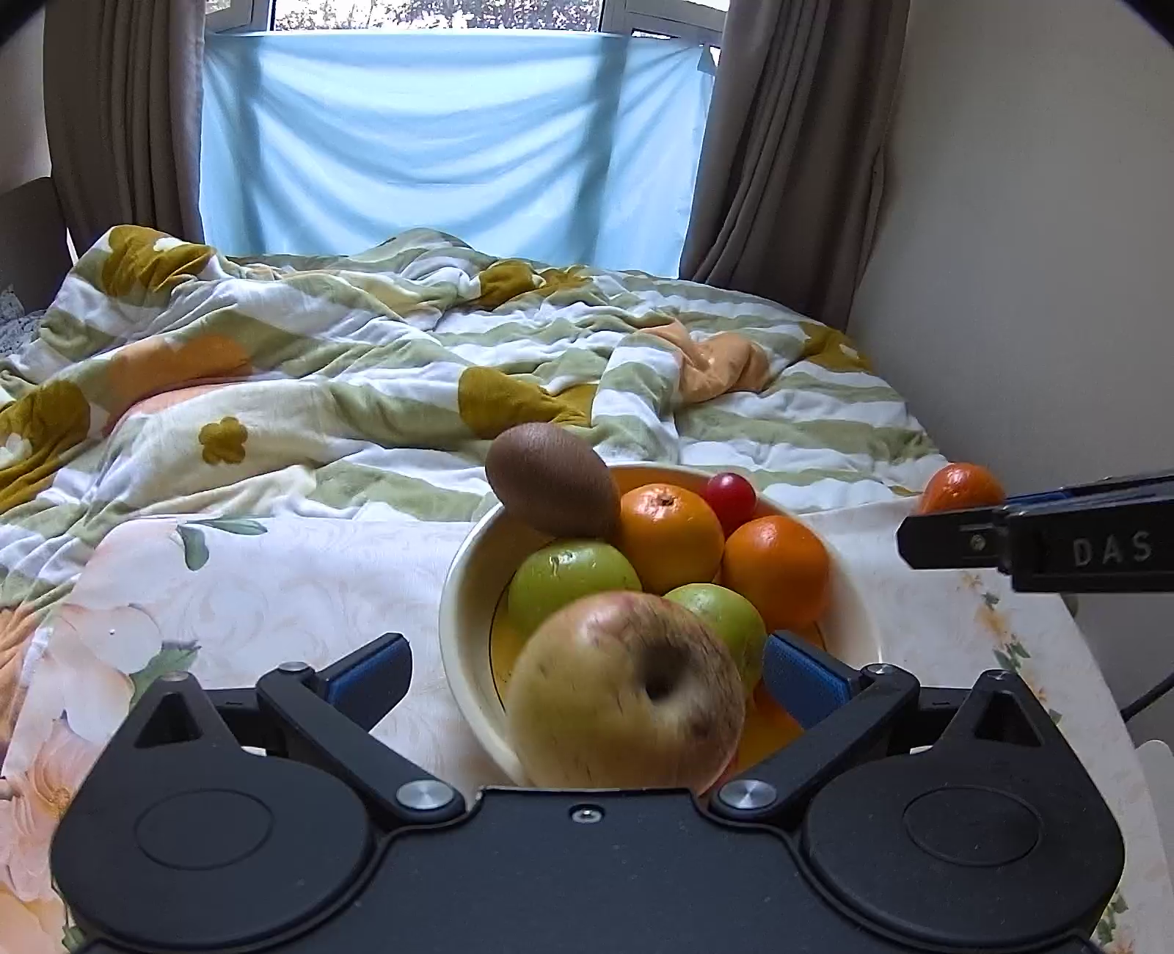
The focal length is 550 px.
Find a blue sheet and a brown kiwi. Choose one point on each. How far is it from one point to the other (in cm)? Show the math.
Blue sheet: at (552, 147), depth: about 113.8 cm
Brown kiwi: at (544, 475), depth: about 22.4 cm
Offset across the image: about 89.3 cm
Depth offset = 113.8 - 22.4 = 91.4 cm
Distance = sqrt(offset across the image^2 + depth offset^2) = sqrt(89.3^2 + 91.4^2) = 127.8 cm
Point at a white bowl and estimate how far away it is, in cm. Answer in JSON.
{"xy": [483, 568], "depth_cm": 23.5}
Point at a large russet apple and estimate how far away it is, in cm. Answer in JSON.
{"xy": [621, 693], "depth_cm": 14.0}
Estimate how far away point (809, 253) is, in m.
1.209
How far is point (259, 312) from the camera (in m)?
0.652
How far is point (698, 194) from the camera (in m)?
1.162
